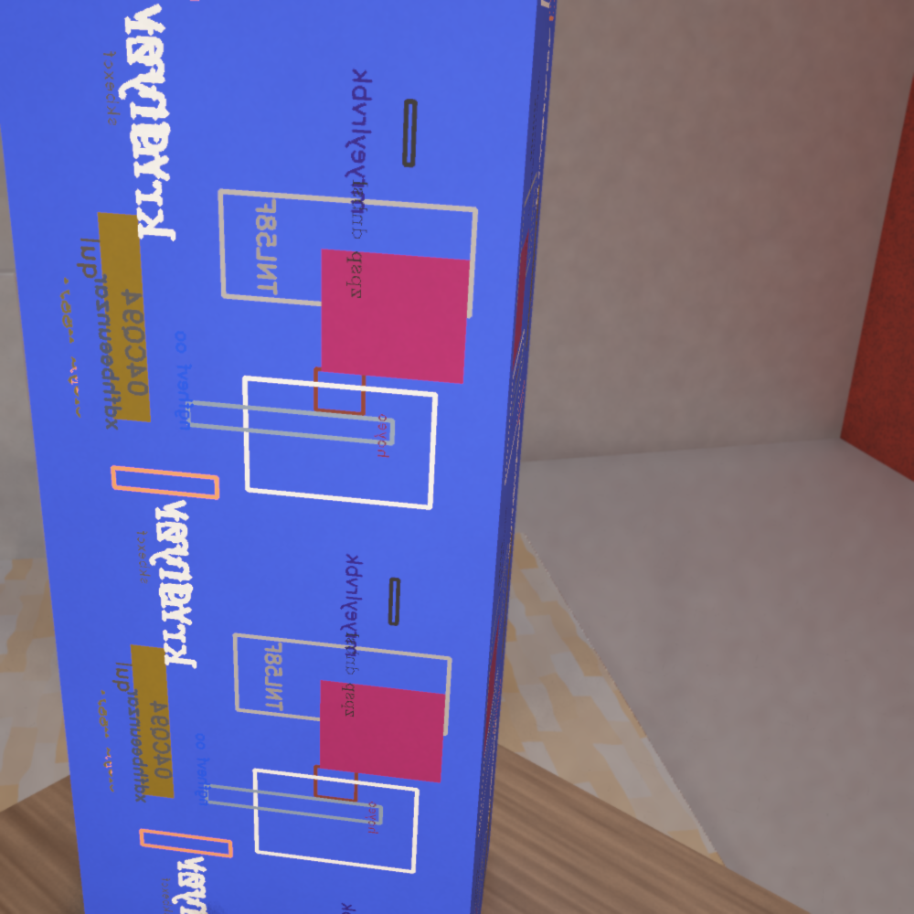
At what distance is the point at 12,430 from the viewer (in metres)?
2.419

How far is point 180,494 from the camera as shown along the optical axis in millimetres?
160

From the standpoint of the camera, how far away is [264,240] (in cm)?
14.4

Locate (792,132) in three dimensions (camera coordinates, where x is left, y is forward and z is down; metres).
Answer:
(-1.000, 3.179, -0.968)

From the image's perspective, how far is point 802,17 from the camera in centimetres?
305.0

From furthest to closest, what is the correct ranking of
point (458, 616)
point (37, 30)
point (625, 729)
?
1. point (625, 729)
2. point (458, 616)
3. point (37, 30)

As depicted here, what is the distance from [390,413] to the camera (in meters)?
0.151

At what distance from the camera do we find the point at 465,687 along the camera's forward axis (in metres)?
0.167

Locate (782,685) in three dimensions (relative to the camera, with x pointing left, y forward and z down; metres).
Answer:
(-0.690, 2.261, 0.485)

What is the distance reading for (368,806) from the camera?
0.178 meters

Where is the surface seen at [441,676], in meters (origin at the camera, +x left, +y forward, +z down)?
(0.002, 0.166, 0.034)

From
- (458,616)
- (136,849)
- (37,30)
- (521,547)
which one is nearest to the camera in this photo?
(37,30)

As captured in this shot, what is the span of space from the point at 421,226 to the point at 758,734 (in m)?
2.129

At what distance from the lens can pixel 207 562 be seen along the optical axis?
0.537ft

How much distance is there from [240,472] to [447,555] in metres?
0.033

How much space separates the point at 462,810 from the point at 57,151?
0.118 metres

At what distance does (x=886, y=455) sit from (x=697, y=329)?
75.9cm

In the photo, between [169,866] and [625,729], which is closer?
[169,866]

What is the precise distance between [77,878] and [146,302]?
0.165 m

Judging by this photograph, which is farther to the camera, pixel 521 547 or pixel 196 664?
pixel 521 547

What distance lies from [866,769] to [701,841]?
1267 mm

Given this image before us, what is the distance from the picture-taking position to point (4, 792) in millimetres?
925
